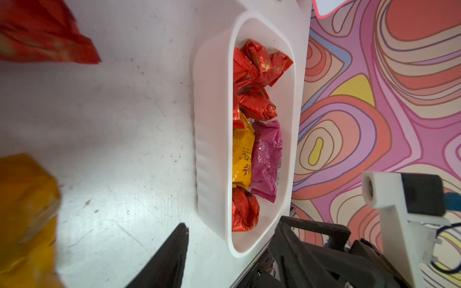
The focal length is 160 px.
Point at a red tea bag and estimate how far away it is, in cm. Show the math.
Pixel: (272, 64)
Edges: (243, 45), (278, 77)
Size in pixels = √((278 − 243)² + (77 − 45)²) = 47 px
Actual size ≈ 6.4 cm
Distance from the camera = focal length × actual size ÷ size in pixels = 160 × 6.4 ÷ 47 = 21.8 cm
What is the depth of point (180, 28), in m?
0.162
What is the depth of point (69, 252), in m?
0.116
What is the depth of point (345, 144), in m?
0.496
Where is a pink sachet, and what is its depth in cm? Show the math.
Pixel: (266, 157)
Edges: (265, 198), (267, 122)
Size in pixels = √((267 − 265)² + (198 − 122)²) = 76 px
Actual size ≈ 11.7 cm
Distance from the camera = focal length × actual size ÷ size in pixels = 160 × 11.7 ÷ 76 = 24.6 cm
